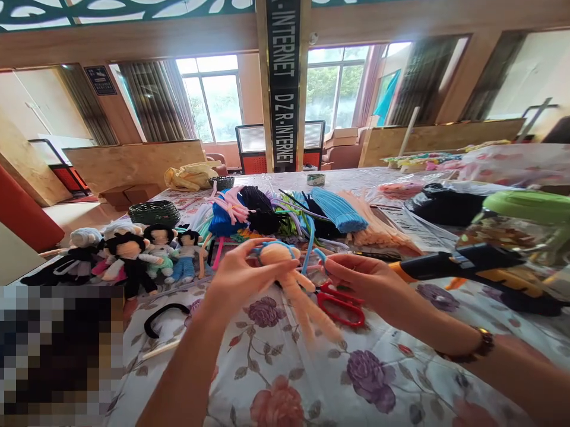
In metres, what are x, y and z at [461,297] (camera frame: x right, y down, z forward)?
(0.254, 0.162, 0.308)

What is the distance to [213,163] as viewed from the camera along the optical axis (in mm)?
951

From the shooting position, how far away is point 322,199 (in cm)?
56.5

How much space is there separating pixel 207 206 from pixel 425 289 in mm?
575

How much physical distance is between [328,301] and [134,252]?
32.5 centimetres

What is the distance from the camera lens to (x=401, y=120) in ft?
7.846

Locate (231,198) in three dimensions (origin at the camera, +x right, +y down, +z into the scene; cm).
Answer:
(-13.9, -5.1, 47.9)

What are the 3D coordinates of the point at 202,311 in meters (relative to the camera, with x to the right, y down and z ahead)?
(-0.074, 0.118, 0.160)

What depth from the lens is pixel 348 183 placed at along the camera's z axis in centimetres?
95.2

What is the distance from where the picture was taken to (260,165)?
2.874 metres

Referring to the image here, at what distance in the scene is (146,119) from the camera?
2110 millimetres

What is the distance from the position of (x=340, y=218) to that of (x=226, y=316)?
1.096 ft

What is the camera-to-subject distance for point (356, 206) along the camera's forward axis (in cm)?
54.3

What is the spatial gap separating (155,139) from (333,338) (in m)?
3.114

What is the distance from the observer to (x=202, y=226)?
1.507 ft

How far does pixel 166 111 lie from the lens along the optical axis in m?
2.155
